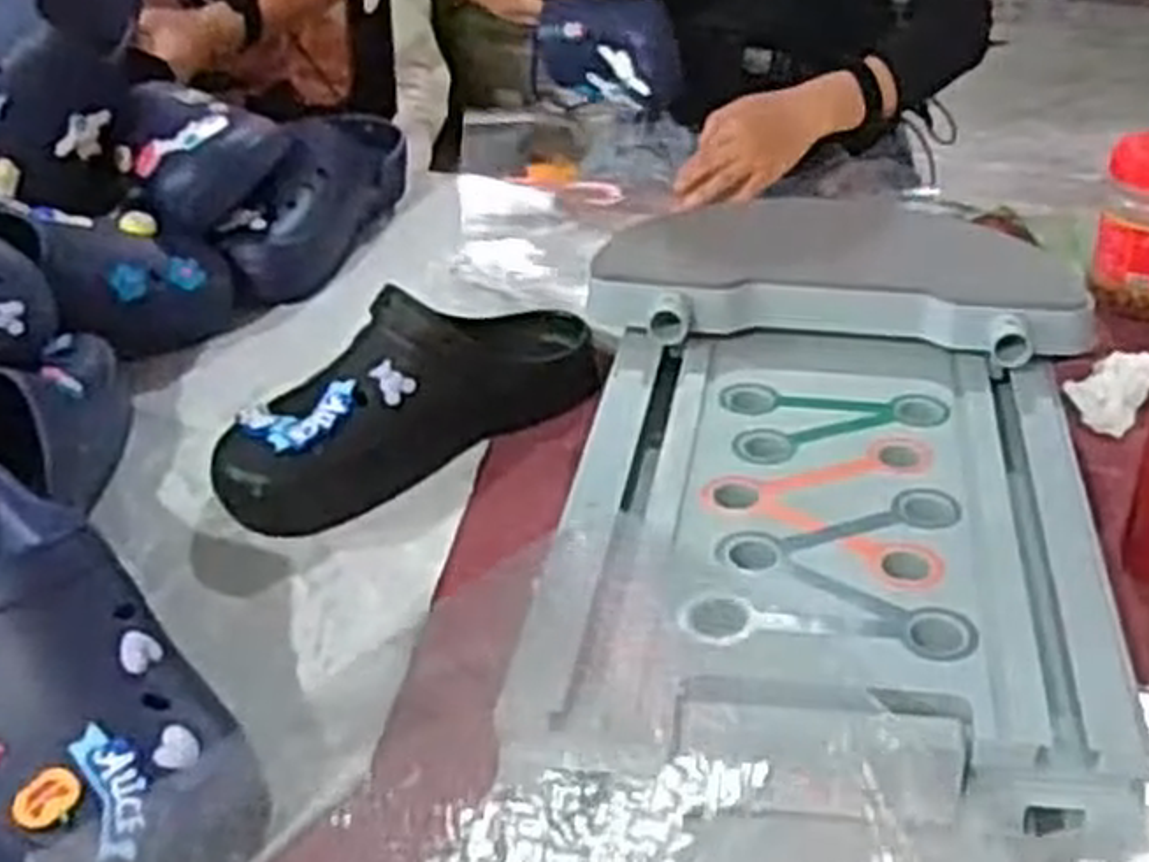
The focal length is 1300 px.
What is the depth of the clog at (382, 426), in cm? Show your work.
Endpoints: (218, 501), (581, 319)
Real size ≈ 27.0 cm
Apparent size = √((581 − 218)² + (501 − 319)²) = 406 px
Distance from the camera = focal length × real size ÷ apparent size = 1300 × 27.0 ÷ 406 = 86.5 cm
